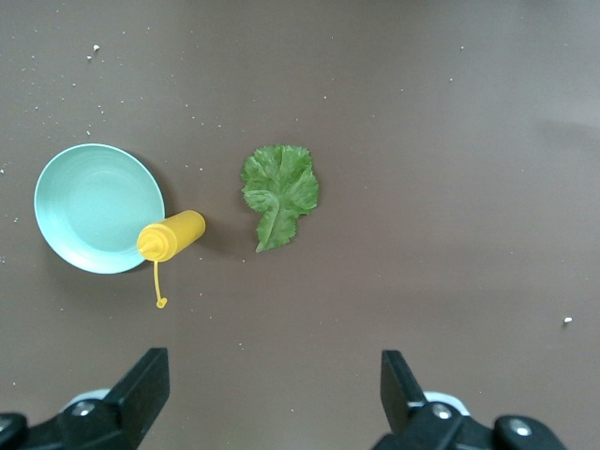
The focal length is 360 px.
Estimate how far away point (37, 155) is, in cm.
55.4
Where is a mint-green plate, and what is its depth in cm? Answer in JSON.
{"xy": [97, 197], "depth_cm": 56.0}
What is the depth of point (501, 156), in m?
0.55
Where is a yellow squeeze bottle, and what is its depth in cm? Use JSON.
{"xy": [165, 238], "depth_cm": 42.1}
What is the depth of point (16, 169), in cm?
55.9
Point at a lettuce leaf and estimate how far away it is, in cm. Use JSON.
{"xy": [279, 189], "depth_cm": 54.9}
